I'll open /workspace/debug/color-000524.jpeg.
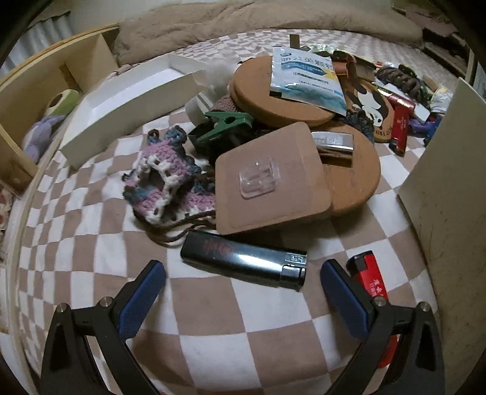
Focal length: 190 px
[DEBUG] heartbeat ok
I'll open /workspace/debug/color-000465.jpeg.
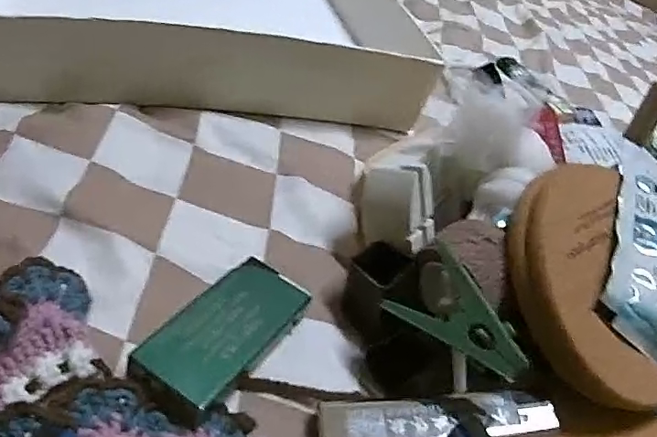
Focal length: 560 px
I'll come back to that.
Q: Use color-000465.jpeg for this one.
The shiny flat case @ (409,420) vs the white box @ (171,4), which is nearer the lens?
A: the shiny flat case
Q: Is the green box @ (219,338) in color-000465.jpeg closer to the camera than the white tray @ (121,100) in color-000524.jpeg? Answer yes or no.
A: yes
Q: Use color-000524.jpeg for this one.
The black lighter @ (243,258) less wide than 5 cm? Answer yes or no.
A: yes
